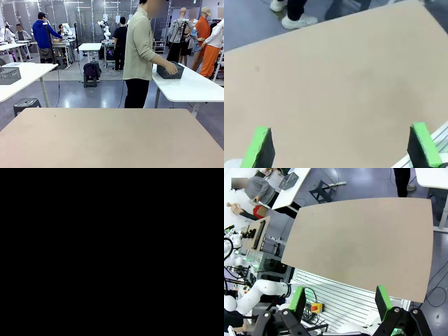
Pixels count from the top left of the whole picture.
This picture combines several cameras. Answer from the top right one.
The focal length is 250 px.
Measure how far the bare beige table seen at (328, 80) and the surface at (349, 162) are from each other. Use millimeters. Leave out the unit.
289
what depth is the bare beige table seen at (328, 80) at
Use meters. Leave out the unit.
0.857
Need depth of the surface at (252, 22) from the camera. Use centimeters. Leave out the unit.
194.1
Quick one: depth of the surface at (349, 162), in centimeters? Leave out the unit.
74.2
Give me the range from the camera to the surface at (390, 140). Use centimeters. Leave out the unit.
81.8
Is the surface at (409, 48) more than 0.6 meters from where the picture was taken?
yes
